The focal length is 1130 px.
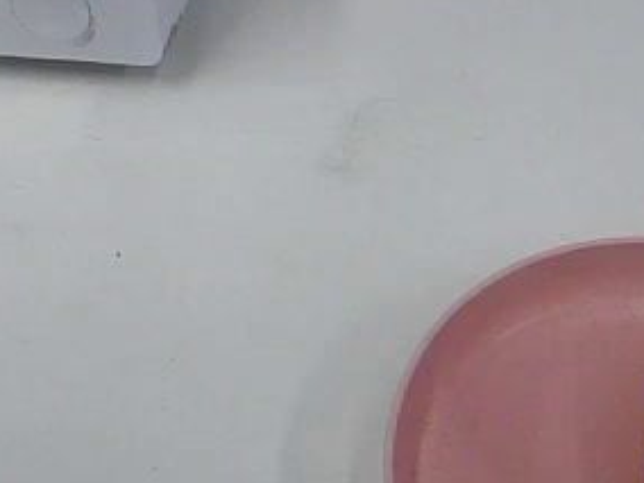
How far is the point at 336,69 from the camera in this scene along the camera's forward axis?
55.3cm

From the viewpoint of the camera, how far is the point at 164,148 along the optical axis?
515mm

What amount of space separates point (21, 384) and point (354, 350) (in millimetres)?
126

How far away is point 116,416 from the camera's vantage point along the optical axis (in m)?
0.416

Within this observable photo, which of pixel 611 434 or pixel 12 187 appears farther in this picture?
pixel 12 187

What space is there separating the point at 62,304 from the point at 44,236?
3.9 cm

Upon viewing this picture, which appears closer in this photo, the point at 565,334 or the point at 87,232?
the point at 565,334

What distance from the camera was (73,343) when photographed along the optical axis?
439 mm

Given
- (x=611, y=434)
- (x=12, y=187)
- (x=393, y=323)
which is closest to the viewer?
(x=611, y=434)

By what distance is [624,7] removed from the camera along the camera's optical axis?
1.918 feet

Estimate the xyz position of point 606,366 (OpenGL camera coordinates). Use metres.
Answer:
(0.107, -0.047, -0.421)

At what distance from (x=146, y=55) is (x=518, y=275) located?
0.208m

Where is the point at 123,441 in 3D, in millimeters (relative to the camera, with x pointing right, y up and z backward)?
(-72, -72, -408)

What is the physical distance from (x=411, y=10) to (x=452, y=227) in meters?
0.154

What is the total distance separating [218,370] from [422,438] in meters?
0.085

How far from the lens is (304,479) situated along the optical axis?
39.6 centimetres

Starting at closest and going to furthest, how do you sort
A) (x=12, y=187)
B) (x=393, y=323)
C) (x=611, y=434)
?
(x=611, y=434)
(x=393, y=323)
(x=12, y=187)

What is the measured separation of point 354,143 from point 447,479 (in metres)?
0.183

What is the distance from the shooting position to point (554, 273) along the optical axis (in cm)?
42.8

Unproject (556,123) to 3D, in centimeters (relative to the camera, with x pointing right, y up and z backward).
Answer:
(10.8, 5.4, -52.4)

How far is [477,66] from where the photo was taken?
1.817 feet

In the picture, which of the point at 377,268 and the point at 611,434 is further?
the point at 377,268

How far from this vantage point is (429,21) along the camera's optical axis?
0.577m
